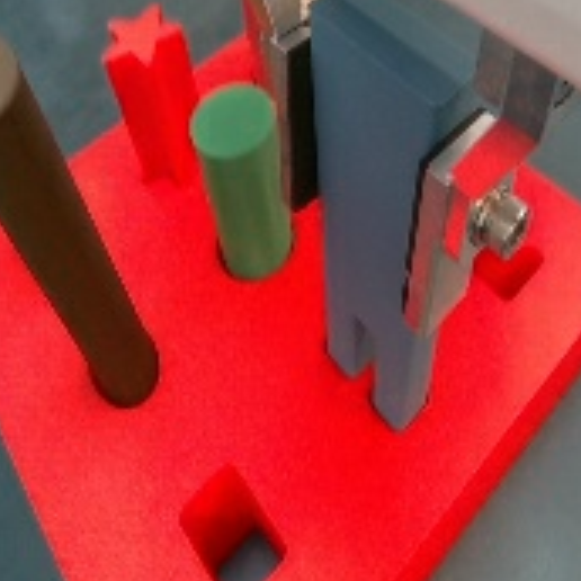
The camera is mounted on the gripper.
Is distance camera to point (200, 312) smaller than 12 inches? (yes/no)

Yes.

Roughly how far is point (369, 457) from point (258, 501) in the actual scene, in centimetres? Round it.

About 4 centimetres.

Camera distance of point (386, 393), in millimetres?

About 178 millimetres.

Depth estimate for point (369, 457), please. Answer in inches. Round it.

About 7 inches.

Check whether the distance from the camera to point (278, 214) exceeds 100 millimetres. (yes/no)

Yes.

